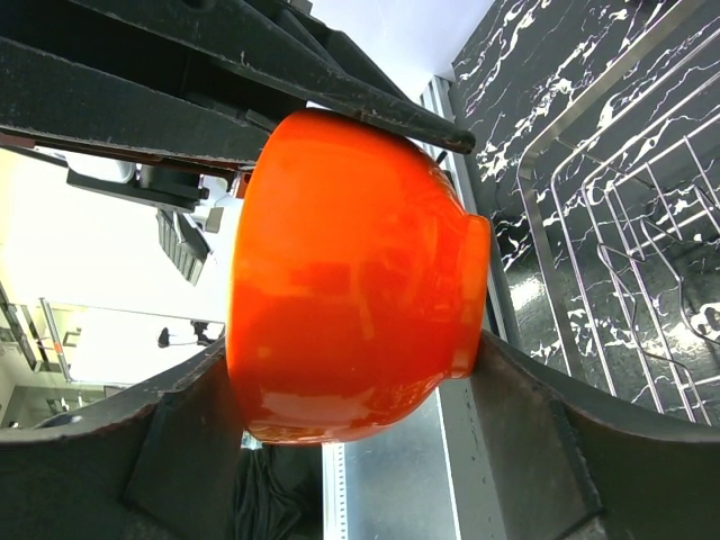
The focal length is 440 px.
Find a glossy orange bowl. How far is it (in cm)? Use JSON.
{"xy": [361, 259], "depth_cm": 10.2}
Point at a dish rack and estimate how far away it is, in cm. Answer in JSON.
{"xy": [628, 258], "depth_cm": 37.8}
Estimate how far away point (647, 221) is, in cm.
36.6
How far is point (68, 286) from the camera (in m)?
2.15
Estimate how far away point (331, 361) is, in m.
0.10
